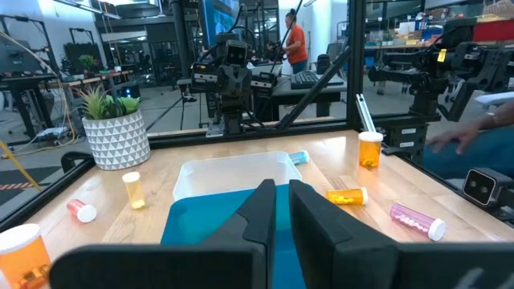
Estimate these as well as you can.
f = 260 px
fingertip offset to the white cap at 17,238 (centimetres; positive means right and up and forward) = (-28.1, -13.9, 13.8)
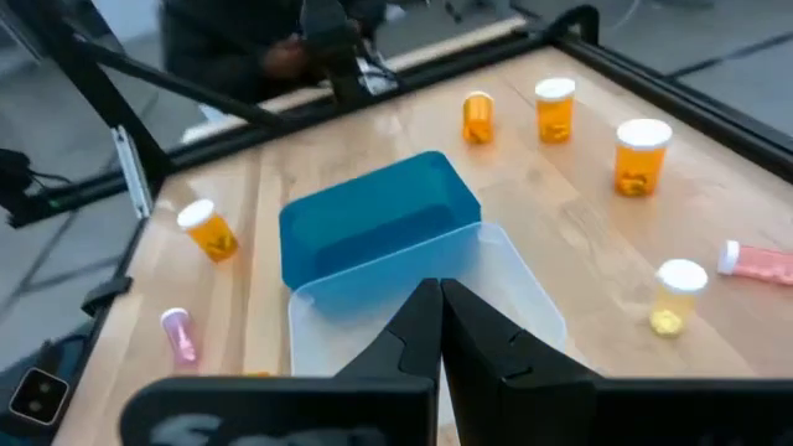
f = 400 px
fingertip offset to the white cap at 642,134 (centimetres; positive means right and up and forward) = (21.5, 0.5, 27.9)
